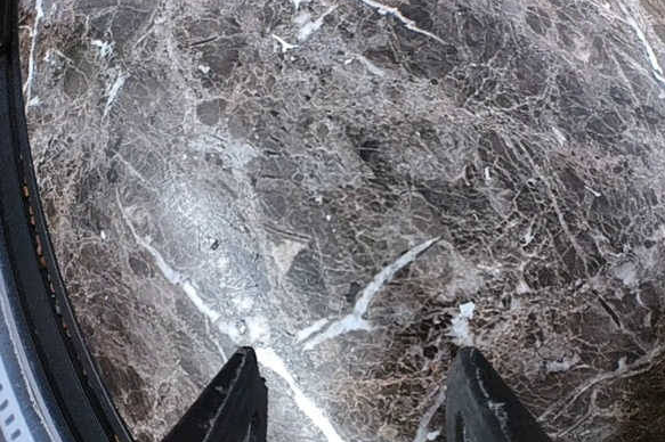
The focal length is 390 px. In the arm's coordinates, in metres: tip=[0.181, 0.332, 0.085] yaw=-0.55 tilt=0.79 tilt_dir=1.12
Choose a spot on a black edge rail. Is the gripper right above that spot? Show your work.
Black edge rail: pixel (92, 424)
Spot straight below the gripper: (378, 342)
Gap right in the image ≈ -0.156 m
Gap up in the image ≈ -0.059 m
Image right, in the arm's axes = (cos(yaw), sin(yaw)) = (cos(-0.55), sin(-0.55)) = (0.853, -0.523)
Image up, in the arm's axes = (-sin(yaw), cos(yaw)) = (0.523, 0.853)
Move = gap right × image right + gap up × image up = -0.156 × (0.853, -0.523) + (-0.059) × (0.523, 0.853) = (-0.164, 0.031) m
Target = tip + move = (0.181, 0.332) + (-0.164, 0.031) = (0.017, 0.363) m
Length of the move = √((-0.164)² + 0.031²) = 0.167 m
Lined up (within 0.02 m)? 0.167 ≥ 0.02, so no
